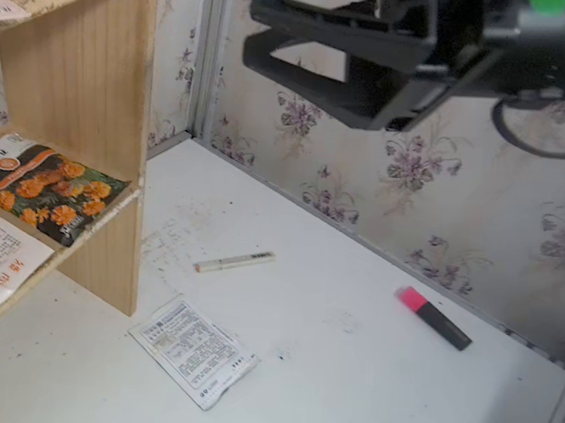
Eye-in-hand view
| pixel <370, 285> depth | 31.5 in. |
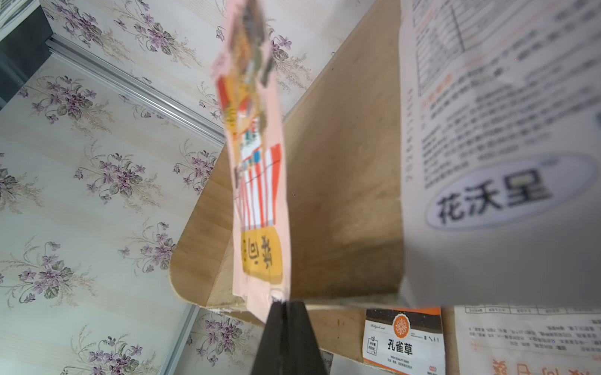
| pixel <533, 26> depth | 2.6 in. |
